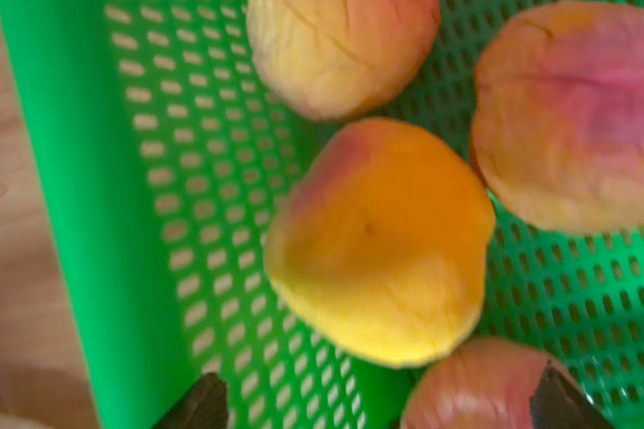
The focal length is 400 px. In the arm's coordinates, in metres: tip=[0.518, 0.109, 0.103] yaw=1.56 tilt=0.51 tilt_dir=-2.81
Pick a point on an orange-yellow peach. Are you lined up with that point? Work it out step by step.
Orange-yellow peach: at (345, 7)
Where the gripper would land: (395, 361)
Gap right in the picture ≈ -0.016 m
Gap up in the picture ≈ 0.095 m
Picture right, in the arm's axes = (cos(yaw), sin(yaw)) = (cos(1.56), sin(1.56)) = (0.011, 1.000)
Picture up, in the arm's axes = (-sin(yaw), cos(yaw)) = (-1.000, 0.011)
Move = gap right × picture right + gap up × picture up = -0.016 × (0.011, 1.000) + 0.095 × (-1.000, 0.011) = (-0.095, -0.015) m
Target = tip + move = (0.518, 0.109) + (-0.095, -0.015) = (0.423, 0.094) m
Length of the move = √((-0.095)² + (-0.015)²) = 0.096 m
Lined up (within 0.02 m)? 0.096 ≥ 0.02, so no
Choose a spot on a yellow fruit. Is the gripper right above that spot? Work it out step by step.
Yellow fruit: at (376, 244)
Where the gripper would land: (395, 361)
Gap right in the picture ≈ -0.004 m
Gap up in the picture ≈ 0.032 m
Picture right, in the arm's axes = (cos(yaw), sin(yaw)) = (cos(1.56), sin(1.56)) = (0.011, 1.000)
Picture up, in the arm's axes = (-sin(yaw), cos(yaw)) = (-1.000, 0.011)
Move = gap right × picture right + gap up × picture up = -0.004 × (0.011, 1.000) + 0.032 × (-1.000, 0.011) = (-0.032, -0.004) m
Target = tip + move = (0.518, 0.109) + (-0.032, -0.004) = (0.486, 0.105) m
Length of the move = √((-0.032)² + (-0.004)²) = 0.032 m
Lined up (within 0.02 m)? 0.032 ≥ 0.02, so no
